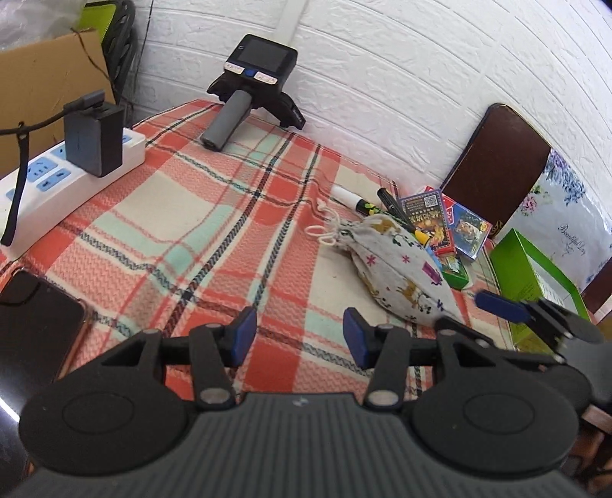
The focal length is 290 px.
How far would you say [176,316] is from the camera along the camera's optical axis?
169mm

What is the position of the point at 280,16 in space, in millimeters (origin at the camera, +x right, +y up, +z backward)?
(-30, 387, -360)

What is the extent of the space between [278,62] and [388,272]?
300mm

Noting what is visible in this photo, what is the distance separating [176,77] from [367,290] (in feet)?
1.702

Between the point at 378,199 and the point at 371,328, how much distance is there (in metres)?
0.316

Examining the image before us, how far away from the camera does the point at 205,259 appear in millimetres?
214

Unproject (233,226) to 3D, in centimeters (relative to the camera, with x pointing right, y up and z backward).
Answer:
(-5.9, 2.0, -25.4)

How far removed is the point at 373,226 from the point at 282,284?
92 mm

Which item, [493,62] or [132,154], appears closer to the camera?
[132,154]

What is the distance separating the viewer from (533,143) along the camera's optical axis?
37.6cm

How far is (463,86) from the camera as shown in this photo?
1.225ft

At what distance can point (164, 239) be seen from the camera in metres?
0.212

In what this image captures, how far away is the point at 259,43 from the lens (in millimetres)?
317

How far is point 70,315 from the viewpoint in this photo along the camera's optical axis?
128 mm

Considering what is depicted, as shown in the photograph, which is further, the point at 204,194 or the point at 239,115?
the point at 239,115

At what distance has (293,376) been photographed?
6.80 inches

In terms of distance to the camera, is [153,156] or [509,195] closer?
[153,156]
